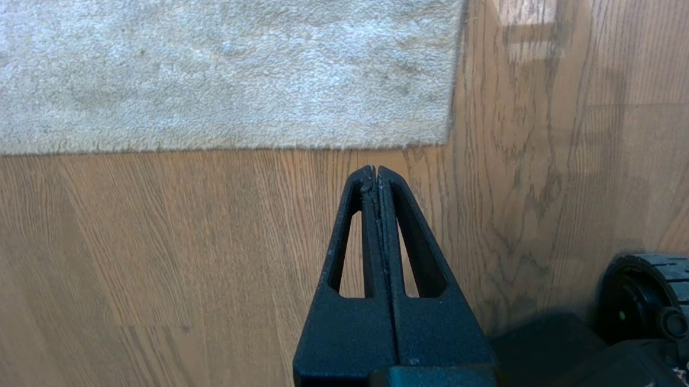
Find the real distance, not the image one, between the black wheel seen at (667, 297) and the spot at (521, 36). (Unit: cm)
approximately 32.6 cm
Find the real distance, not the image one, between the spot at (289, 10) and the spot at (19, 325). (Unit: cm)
approximately 65.2 cm
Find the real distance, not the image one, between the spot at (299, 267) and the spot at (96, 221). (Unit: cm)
approximately 28.6 cm
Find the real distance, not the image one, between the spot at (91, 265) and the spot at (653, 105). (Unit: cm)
approximately 75.1 cm
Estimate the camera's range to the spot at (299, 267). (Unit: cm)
approximately 53.1 cm
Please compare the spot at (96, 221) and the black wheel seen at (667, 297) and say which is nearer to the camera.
the black wheel seen at (667, 297)
